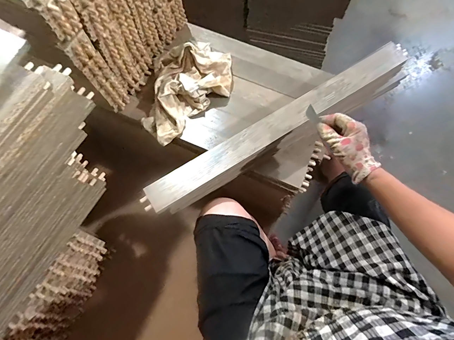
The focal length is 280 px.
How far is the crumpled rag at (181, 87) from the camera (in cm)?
68.0
